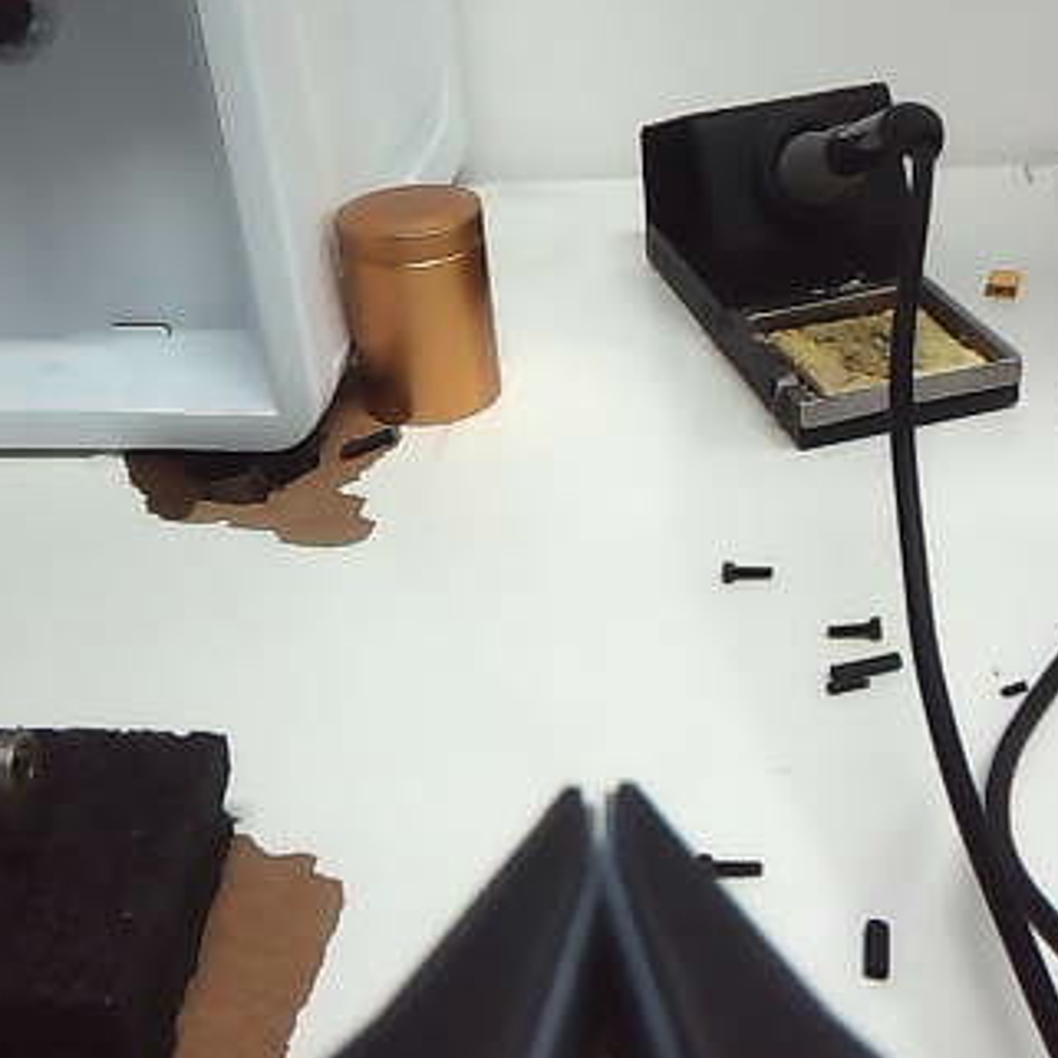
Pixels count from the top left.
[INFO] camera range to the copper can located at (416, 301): 46 cm
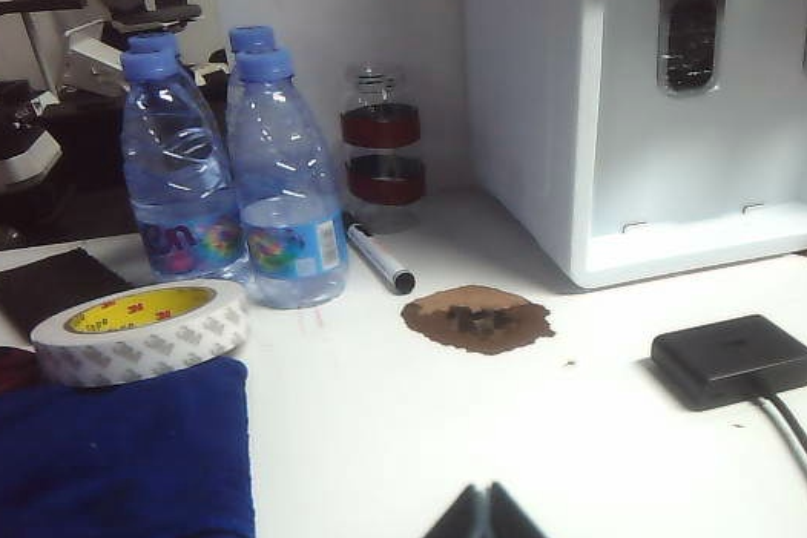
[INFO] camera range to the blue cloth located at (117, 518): 29 cm
